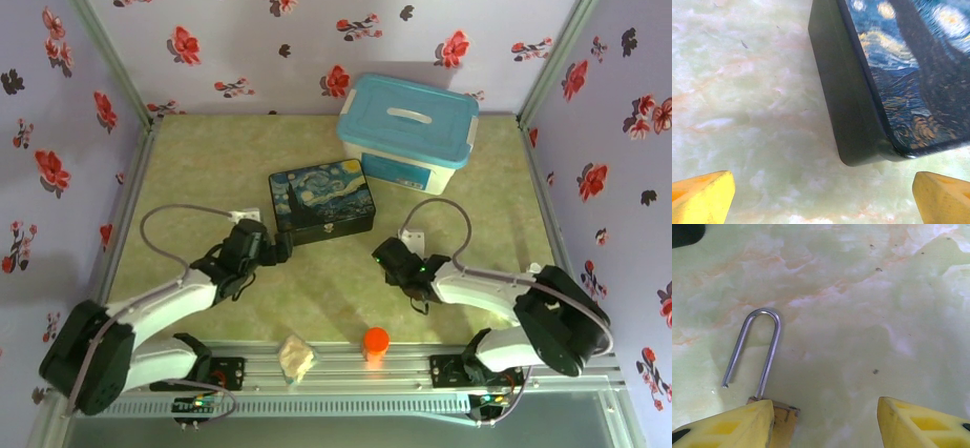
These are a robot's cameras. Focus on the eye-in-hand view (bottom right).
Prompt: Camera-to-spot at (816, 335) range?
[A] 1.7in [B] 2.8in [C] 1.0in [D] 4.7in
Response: [D]

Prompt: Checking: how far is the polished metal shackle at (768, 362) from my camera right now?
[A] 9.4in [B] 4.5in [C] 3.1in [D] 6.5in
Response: [B]

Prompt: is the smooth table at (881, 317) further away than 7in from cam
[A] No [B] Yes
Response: [A]

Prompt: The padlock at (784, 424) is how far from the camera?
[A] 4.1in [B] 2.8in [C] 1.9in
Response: [A]

